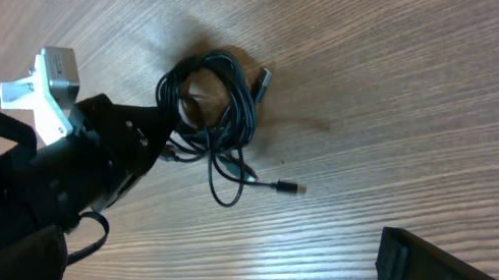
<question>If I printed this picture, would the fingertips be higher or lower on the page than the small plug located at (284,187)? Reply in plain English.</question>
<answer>In the picture, the fingertips appear lower than the small plug located at (284,187).</answer>
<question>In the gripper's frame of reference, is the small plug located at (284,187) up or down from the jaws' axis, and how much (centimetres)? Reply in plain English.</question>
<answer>The TCP, moving up or down in the tool frame to center on the small plug located at (284,187), needs to go 11.4 centimetres down.</answer>
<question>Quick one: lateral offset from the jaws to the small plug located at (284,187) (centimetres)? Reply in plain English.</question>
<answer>The arm's lateral step to align the jaws with the small plug located at (284,187) is 5.2 centimetres right.</answer>
